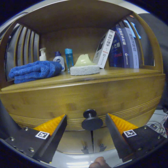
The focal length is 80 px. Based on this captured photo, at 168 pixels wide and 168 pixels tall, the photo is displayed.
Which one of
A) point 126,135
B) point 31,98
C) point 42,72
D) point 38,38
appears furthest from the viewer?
point 38,38

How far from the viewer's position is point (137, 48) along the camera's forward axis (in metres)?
0.251

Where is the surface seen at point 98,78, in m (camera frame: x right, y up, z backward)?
(0.028, 0.013, -0.147)

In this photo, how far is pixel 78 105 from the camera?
0.481 ft

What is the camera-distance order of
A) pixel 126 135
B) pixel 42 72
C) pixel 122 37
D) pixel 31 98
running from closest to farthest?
1. pixel 126 135
2. pixel 31 98
3. pixel 42 72
4. pixel 122 37

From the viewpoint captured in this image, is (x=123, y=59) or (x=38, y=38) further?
(x=38, y=38)

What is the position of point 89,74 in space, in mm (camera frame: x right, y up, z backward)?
(13, 24, -169)

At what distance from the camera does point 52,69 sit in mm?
201

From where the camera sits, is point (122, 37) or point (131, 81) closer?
point (131, 81)

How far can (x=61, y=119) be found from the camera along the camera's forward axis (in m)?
0.127

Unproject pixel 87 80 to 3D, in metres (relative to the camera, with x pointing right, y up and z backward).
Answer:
(0.008, 0.007, -0.144)

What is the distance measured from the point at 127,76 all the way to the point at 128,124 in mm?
114

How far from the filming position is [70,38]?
433 mm

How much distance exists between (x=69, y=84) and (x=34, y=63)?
0.151m

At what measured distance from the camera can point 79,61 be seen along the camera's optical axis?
175 mm

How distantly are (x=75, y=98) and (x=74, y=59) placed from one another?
0.395 m

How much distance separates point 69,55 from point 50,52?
0.604 feet

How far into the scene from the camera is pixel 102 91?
5.67 inches

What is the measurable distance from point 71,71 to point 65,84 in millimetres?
53

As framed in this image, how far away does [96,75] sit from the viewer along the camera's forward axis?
156 millimetres

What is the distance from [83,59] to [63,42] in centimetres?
39.7

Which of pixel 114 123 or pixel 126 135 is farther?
pixel 114 123

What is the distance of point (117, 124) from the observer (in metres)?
0.098
